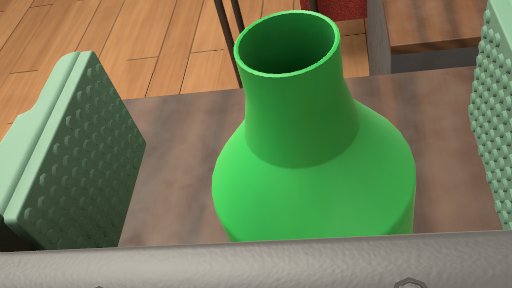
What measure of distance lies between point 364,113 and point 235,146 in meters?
0.05

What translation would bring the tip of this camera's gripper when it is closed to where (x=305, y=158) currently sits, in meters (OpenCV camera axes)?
(0.009, 0.022, 0.044)

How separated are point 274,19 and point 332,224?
78 mm

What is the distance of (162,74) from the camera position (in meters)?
1.78

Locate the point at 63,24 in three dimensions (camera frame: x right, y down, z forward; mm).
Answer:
(-863, -536, 2172)

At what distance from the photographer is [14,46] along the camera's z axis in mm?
2129

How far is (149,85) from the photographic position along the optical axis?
5.757 feet

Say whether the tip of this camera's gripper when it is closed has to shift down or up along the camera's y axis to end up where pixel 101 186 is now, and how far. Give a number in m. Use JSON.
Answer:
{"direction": "down", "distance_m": 0.027}

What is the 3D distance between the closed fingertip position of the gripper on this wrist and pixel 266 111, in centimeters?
3.7

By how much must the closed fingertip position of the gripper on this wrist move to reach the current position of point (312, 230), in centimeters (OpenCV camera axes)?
(1.3, 4.9, 5.1)

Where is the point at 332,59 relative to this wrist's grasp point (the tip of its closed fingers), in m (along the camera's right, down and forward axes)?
(0.016, -0.011, 0.025)

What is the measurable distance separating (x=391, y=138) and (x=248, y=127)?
0.06 metres

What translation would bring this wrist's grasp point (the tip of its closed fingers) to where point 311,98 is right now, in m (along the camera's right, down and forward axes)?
(0.010, 0.002, 0.029)

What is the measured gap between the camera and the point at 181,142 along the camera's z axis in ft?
1.54

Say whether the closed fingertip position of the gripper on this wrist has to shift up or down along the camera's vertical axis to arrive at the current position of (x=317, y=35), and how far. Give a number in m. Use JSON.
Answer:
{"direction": "up", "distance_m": 0.023}

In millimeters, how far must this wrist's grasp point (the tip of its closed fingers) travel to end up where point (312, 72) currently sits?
24

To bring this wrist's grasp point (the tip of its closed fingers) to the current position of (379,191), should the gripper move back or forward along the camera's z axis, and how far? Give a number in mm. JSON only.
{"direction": "forward", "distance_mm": 55}

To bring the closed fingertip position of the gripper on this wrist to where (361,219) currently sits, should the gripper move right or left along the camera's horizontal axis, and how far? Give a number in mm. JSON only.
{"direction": "right", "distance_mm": 31}

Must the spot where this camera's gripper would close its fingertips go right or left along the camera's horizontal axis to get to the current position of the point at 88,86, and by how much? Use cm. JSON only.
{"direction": "left", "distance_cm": 5.0}

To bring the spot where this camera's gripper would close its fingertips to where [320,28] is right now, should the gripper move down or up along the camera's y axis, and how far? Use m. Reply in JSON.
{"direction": "up", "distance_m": 0.025}
